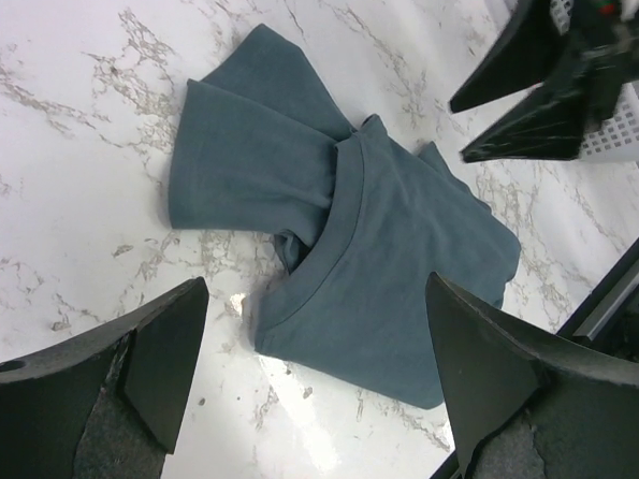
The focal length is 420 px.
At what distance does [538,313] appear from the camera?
19.88 inches

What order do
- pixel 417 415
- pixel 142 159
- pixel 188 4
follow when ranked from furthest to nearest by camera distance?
pixel 417 415 > pixel 188 4 > pixel 142 159

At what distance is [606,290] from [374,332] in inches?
16.62

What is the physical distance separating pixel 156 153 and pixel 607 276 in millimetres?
610

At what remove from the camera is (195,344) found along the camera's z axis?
0.137 metres

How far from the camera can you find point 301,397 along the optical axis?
1.132 feet

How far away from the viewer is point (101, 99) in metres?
0.311

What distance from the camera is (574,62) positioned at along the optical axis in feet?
0.785

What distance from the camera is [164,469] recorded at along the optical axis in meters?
0.110

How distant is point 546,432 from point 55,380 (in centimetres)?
8.1

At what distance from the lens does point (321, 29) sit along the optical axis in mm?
423

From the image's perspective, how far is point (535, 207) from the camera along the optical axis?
0.538m

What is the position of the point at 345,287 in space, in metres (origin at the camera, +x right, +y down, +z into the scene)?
(0.021, 0.040, 0.351)

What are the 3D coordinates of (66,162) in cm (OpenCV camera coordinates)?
(-17.8, -5.4, 29.3)

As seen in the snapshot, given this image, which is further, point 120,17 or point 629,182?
point 629,182

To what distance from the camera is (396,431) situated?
38.3 cm

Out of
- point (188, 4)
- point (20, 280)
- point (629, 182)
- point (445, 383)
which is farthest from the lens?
point (629, 182)

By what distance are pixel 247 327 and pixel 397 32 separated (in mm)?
367

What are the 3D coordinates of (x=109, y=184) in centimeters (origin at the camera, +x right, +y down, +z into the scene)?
(-15.3, -4.0, 30.4)

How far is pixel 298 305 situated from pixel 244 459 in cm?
12.1

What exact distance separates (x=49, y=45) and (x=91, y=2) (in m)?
0.051

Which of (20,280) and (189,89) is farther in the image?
(189,89)

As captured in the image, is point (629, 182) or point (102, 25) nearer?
point (102, 25)
